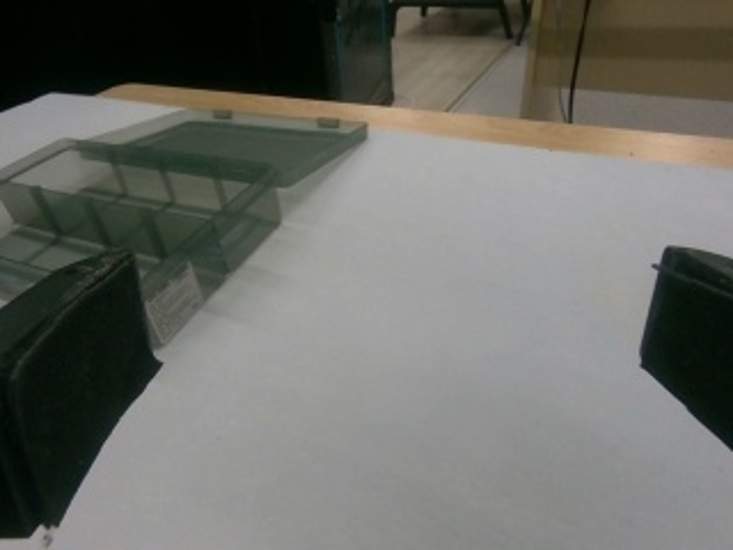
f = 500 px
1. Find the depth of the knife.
I don't see a knife.
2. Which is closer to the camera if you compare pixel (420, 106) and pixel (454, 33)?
pixel (420, 106)
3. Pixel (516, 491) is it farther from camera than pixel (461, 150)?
nope
